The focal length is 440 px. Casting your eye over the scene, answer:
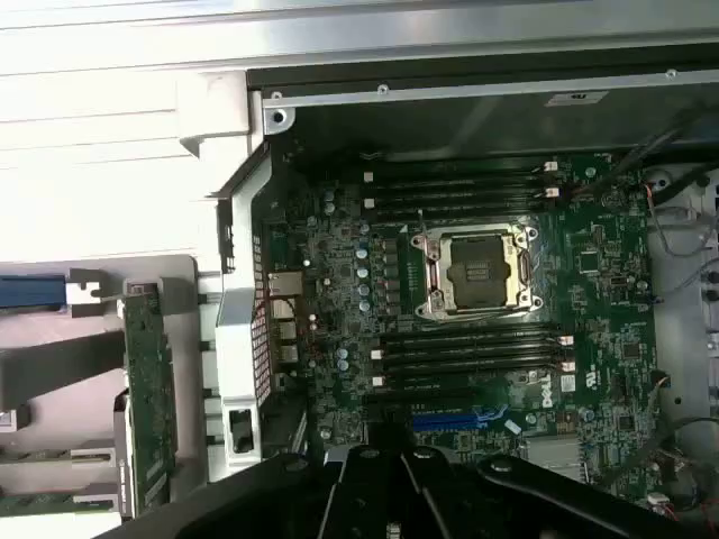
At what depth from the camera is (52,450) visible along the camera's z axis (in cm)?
35.9

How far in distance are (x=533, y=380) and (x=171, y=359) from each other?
11.44 inches

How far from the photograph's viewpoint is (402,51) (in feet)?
1.212

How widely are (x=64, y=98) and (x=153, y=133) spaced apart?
3.23 inches

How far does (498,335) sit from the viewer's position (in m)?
0.354

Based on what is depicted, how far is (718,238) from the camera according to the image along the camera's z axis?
0.368 meters

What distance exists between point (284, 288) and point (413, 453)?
0.230 m

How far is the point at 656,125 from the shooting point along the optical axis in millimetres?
310

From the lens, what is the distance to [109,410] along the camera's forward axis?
14.18 inches

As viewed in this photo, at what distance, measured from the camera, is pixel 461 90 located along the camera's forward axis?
22.9 cm

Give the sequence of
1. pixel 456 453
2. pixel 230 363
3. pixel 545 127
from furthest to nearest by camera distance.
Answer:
pixel 456 453, pixel 545 127, pixel 230 363

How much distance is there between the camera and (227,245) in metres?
0.221

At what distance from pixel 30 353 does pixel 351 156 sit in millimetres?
245

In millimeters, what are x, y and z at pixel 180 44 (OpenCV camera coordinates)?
(-151, -196, 372)

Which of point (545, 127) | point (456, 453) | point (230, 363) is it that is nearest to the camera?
point (230, 363)

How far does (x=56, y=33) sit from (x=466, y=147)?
35.8cm

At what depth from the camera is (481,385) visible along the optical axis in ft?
1.166

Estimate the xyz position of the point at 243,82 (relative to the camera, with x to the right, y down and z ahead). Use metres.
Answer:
(-0.054, -0.091, 0.207)

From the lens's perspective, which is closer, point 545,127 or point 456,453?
point 545,127

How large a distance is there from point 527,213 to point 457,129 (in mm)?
105

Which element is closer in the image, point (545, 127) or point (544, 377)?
point (545, 127)

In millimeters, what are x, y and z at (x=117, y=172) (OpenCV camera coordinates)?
(-205, -87, 373)
